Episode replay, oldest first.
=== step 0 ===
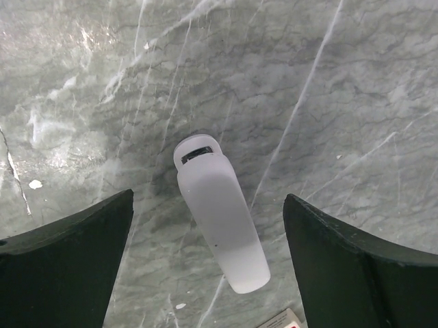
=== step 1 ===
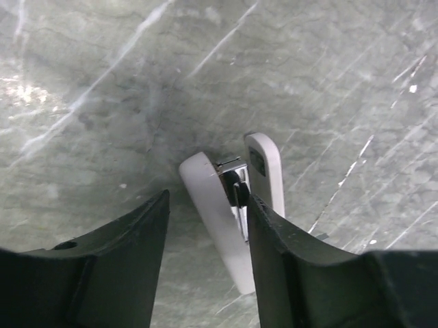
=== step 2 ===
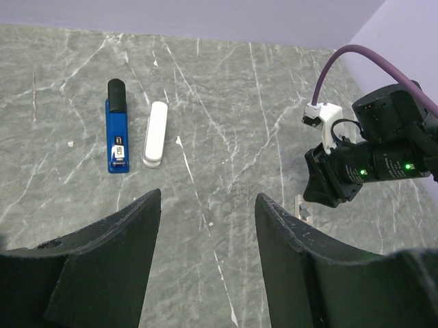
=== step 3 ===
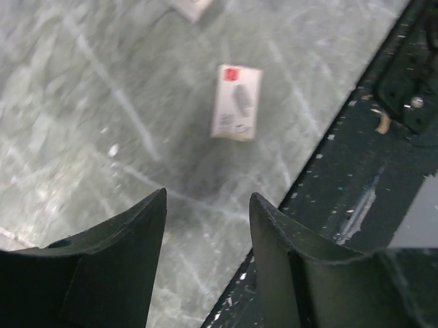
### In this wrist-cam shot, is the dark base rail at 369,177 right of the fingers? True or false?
true

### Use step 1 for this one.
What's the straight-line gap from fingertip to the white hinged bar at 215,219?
0.6 inches.

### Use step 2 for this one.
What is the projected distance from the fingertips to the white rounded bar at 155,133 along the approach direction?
Estimated 9.1 inches.

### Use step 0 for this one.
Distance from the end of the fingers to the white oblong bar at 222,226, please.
About 0.7 inches straight-line.

